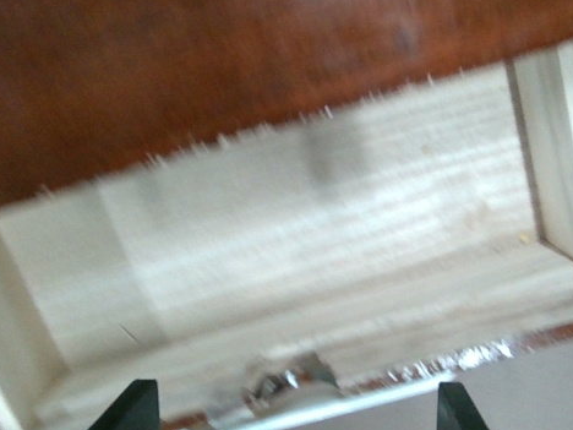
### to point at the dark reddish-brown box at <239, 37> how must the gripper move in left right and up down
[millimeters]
Left by 21 mm and up by 128 mm

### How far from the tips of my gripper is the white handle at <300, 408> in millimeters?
71 mm

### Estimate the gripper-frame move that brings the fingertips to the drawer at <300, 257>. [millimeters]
Left by 6 mm, up by 34 mm and forward by 119 mm

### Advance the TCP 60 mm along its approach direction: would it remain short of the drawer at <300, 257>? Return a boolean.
True

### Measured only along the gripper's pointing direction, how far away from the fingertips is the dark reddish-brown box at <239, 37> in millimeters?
11 mm

